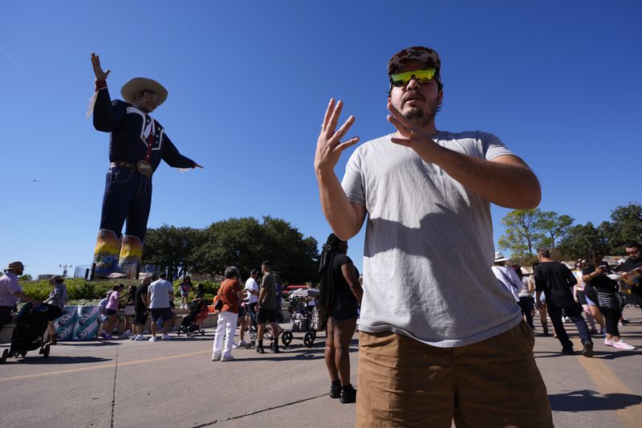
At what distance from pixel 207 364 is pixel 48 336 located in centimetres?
481

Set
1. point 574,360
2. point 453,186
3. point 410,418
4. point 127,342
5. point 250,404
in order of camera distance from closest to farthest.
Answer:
1. point 410,418
2. point 453,186
3. point 250,404
4. point 574,360
5. point 127,342

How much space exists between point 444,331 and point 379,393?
339 millimetres

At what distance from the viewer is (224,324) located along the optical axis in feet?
22.8

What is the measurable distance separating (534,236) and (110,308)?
51.3 m

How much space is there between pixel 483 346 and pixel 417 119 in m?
1.01

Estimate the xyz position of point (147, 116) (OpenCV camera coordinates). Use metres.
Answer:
(-8.70, -4.86, 16.89)

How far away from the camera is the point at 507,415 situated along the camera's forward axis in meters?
1.18

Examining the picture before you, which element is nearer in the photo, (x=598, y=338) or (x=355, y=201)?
(x=355, y=201)

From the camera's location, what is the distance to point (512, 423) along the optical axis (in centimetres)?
116

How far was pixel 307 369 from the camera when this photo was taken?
18.4ft

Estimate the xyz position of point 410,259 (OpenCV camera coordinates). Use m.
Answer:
(0.37, 0.19, 1.38)

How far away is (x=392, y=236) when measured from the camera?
4.76ft

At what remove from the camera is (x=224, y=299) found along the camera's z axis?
23.5 ft

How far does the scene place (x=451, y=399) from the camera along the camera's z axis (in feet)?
4.09

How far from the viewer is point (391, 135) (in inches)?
68.6

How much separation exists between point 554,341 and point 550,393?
15.4ft

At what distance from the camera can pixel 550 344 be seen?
7.34 m

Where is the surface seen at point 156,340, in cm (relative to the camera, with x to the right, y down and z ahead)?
(-507, 387, 1037)

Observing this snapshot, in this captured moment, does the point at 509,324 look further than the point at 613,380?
No

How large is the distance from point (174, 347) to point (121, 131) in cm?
1172

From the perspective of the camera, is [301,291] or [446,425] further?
[301,291]

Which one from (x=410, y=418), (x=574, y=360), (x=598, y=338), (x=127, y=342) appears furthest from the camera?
(x=127, y=342)
